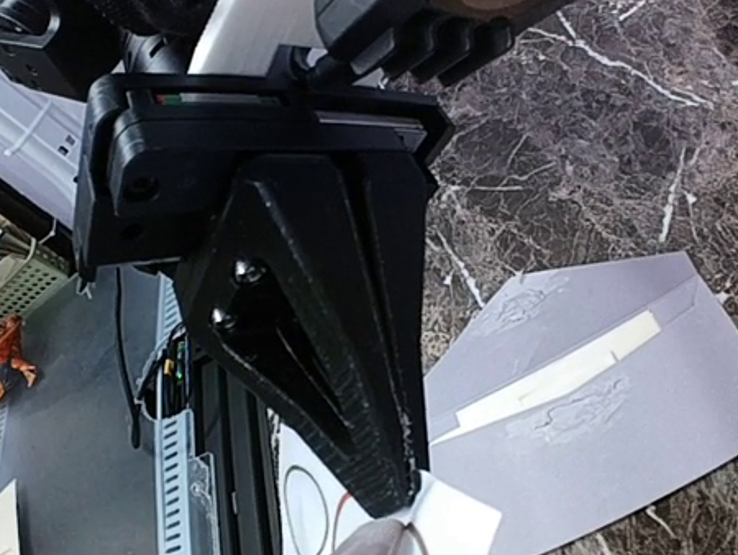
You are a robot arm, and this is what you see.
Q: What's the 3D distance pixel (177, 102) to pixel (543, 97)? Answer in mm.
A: 423 mm
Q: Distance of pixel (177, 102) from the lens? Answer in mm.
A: 111 mm
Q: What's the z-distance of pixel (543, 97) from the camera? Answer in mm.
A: 466 mm
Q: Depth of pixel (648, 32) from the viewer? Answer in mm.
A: 443 mm
